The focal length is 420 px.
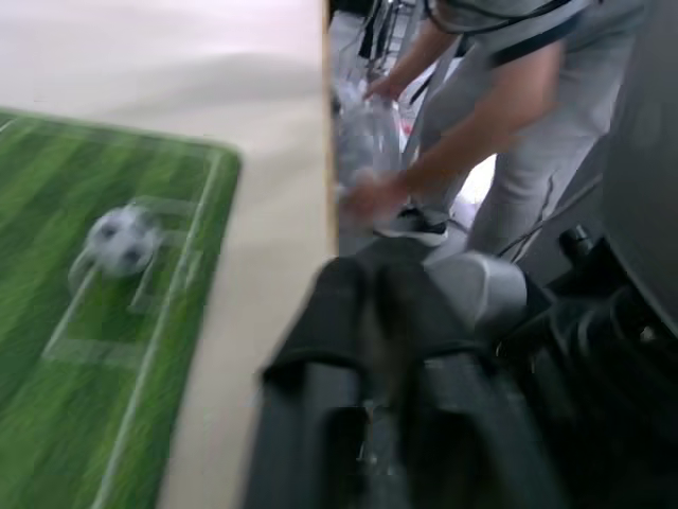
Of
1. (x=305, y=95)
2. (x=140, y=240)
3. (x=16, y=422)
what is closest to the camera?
(x=16, y=422)

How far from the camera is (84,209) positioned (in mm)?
178

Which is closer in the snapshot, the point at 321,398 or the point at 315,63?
the point at 321,398

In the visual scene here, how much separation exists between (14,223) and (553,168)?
2.778 ft

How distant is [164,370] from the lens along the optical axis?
0.429ft

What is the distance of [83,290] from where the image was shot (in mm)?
148

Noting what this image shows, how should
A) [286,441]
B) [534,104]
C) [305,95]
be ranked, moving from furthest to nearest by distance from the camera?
[534,104]
[305,95]
[286,441]

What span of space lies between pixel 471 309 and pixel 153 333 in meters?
0.288

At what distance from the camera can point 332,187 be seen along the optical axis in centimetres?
22.1

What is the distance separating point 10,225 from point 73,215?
22mm

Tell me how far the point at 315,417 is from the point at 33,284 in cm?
13.4

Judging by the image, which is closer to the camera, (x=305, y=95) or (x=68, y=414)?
(x=68, y=414)

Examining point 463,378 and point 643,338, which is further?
point 643,338

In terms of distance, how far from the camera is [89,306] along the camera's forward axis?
14.3cm

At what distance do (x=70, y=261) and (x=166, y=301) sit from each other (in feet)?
0.140

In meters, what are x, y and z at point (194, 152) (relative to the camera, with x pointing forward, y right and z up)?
(0.224, -0.078, 0.056)

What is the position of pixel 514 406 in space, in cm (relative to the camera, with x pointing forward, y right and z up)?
(6.5, 2.7, -2.4)

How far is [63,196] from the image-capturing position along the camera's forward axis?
7.19 inches

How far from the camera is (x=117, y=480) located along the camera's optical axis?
0.106 meters

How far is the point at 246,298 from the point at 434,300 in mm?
93

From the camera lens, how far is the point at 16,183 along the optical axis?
184 mm

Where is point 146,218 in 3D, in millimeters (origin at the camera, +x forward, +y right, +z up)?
(180, -83, 16)

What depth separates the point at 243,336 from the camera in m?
0.144
